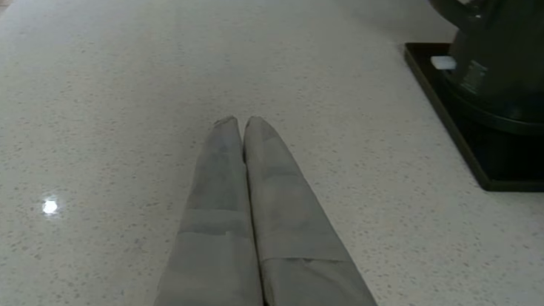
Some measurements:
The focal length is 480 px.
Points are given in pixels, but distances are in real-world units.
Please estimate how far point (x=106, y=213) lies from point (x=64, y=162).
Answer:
Somewhere around 8.1 centimetres.
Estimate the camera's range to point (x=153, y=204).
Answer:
Somewhere near 40.1 centimetres.
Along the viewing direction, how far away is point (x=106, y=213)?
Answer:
About 38.7 centimetres from the camera.
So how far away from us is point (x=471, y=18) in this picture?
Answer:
About 47.8 centimetres from the camera.
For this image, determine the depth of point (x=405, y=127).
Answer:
About 51.6 centimetres.
